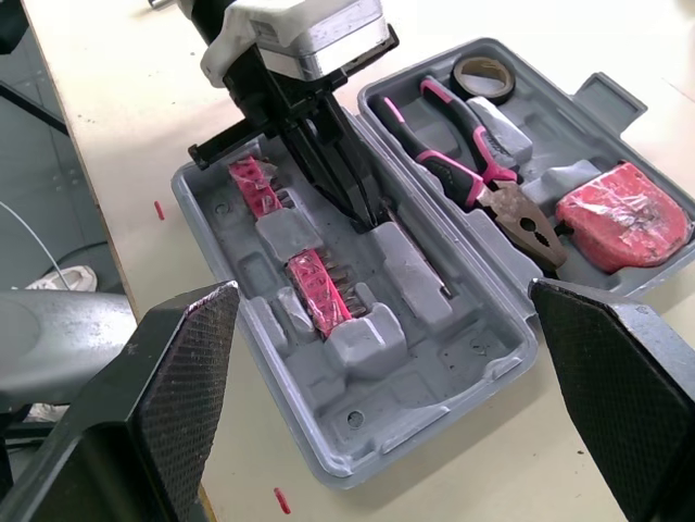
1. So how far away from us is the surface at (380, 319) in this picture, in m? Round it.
0.21 metres
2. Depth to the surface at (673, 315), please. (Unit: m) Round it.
0.22 metres
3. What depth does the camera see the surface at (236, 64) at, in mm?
196 millimetres
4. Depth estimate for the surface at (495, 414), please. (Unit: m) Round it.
0.20 metres
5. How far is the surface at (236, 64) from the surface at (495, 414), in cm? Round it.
20 centimetres
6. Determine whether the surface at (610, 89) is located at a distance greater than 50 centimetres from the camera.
No
